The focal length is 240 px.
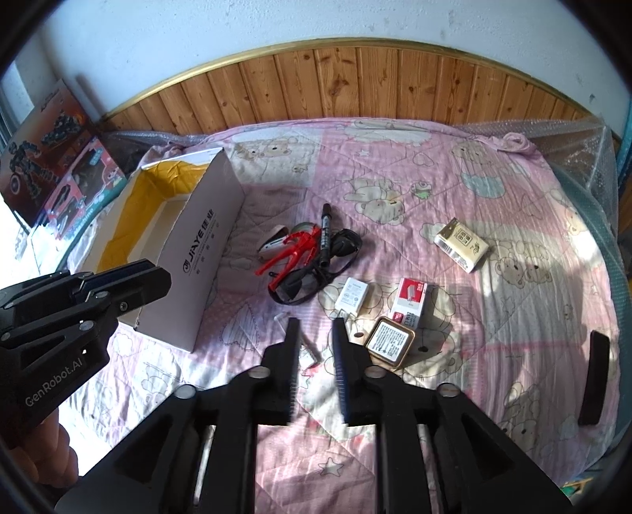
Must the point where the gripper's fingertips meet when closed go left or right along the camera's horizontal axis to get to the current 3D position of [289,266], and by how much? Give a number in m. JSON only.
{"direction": "left", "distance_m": 0.033}

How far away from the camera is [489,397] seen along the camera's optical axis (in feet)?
0.72

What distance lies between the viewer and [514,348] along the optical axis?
24.1cm

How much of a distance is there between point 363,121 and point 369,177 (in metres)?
0.20

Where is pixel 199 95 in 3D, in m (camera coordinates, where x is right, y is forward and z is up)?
(-0.306, 0.495, 0.451)

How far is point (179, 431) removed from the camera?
4.7cm

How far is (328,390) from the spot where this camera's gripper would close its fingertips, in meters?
0.18

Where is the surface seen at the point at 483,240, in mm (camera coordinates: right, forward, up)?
(264, 308, 32)

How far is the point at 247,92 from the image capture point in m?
0.50

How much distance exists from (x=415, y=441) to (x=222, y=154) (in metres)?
0.42

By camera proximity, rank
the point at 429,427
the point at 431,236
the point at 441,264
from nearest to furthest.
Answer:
1. the point at 429,427
2. the point at 441,264
3. the point at 431,236

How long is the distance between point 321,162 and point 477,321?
0.41 metres

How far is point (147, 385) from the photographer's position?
28.9 cm

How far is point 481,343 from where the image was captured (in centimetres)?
25.9

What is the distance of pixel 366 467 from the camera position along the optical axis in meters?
0.21

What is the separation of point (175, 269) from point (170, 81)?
0.57 m

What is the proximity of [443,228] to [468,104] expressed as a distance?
390 mm

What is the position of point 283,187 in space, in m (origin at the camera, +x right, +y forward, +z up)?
(-0.056, 0.452, 0.143)

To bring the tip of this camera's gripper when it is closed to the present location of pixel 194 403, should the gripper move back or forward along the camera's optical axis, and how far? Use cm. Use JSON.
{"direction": "back", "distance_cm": 6.9}

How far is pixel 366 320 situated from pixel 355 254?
96 mm

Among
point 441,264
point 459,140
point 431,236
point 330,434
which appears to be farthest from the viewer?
point 459,140

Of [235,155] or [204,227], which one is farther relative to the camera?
[235,155]

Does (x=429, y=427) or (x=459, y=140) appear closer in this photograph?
(x=429, y=427)

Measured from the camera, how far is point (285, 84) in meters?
0.47

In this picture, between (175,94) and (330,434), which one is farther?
(175,94)

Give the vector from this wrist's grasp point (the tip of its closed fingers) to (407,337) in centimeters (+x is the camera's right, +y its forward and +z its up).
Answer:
(10.1, 11.1, -4.5)

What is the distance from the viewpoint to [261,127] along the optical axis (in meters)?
0.57
